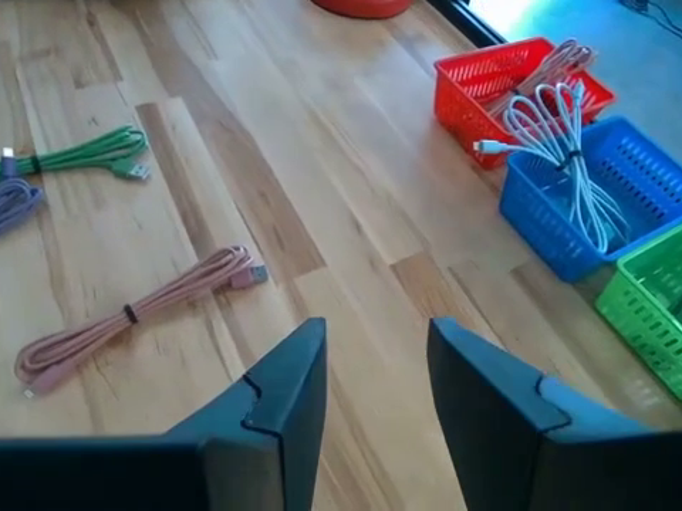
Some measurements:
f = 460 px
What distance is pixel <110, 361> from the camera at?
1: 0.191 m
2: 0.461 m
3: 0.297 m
3
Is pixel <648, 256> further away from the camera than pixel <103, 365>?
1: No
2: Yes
2
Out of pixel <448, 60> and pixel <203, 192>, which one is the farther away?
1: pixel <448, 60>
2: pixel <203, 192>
1
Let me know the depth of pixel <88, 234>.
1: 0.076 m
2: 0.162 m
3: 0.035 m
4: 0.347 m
4
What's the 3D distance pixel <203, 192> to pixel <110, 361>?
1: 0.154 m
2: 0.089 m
1
